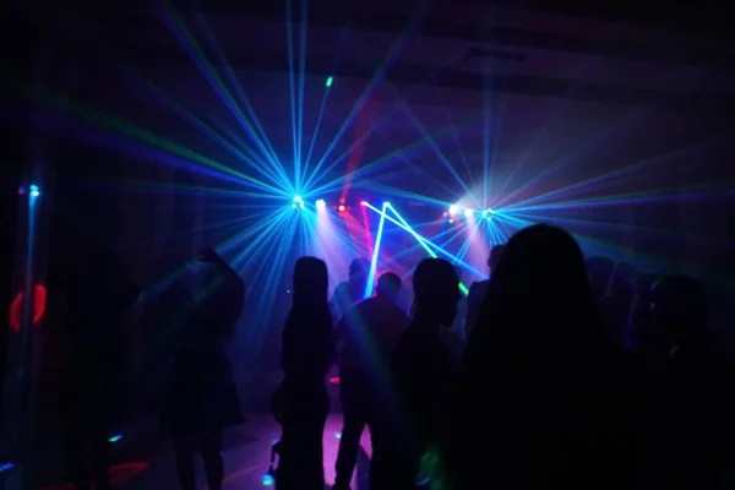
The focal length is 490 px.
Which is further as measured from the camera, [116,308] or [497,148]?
[497,148]

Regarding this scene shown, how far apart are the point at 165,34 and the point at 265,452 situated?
418cm

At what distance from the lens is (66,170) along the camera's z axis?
205 inches

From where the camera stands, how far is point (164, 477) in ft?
13.4

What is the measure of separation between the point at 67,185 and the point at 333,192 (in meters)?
7.65

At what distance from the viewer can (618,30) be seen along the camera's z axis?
15.5 feet

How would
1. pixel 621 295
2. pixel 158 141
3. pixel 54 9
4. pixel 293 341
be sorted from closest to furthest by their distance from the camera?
1. pixel 293 341
2. pixel 621 295
3. pixel 54 9
4. pixel 158 141

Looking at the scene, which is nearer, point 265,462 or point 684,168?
point 265,462

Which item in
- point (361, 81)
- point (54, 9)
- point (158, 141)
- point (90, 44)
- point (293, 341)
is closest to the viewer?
point (293, 341)

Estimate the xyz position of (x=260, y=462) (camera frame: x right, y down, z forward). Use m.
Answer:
(-0.98, 1.99, 4.49)

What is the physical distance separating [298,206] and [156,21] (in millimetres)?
8160

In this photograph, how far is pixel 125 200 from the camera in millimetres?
6465

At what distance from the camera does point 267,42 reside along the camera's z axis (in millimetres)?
5129

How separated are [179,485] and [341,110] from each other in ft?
17.4

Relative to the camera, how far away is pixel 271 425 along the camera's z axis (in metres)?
5.95

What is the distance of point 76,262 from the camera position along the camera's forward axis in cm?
514

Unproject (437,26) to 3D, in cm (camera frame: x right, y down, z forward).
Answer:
(65, -201, 450)

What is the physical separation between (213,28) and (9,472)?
13.6ft

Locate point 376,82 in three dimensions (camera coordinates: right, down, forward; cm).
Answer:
(11, -200, 604)

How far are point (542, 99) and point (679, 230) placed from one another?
3796 millimetres

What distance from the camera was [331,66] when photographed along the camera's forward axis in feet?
17.9

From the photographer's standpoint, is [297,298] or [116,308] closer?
[297,298]

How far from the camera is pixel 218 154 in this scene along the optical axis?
9.61 metres
